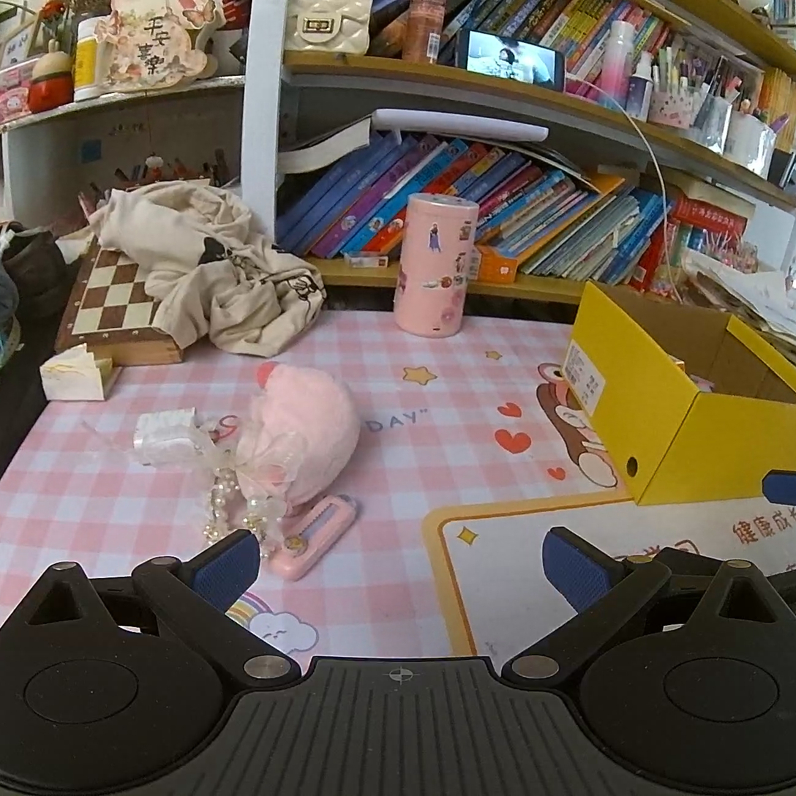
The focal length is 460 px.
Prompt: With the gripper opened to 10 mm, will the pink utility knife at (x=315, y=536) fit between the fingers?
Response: no

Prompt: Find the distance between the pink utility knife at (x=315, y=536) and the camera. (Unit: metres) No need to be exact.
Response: 0.28 m

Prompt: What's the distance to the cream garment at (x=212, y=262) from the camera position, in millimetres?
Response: 428 mm

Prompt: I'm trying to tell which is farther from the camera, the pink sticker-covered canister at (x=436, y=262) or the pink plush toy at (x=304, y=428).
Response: the pink sticker-covered canister

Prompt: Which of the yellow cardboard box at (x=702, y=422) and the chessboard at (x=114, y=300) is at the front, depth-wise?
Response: the yellow cardboard box

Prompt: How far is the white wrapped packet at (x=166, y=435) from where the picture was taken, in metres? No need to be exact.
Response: 0.32 m

